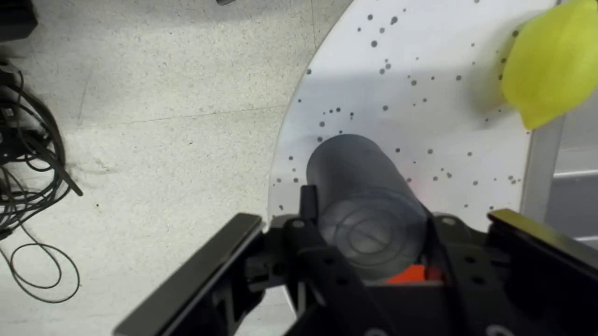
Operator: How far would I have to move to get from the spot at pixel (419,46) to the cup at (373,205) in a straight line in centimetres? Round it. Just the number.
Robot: 10
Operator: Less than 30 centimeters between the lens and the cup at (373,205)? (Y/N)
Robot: Y.
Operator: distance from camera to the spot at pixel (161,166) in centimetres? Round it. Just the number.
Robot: 85
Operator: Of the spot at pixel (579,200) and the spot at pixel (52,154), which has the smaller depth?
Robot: spot at pixel (579,200)
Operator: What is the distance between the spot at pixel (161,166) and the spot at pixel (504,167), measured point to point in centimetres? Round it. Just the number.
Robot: 79
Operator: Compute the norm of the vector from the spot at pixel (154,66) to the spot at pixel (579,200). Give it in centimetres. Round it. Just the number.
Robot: 76
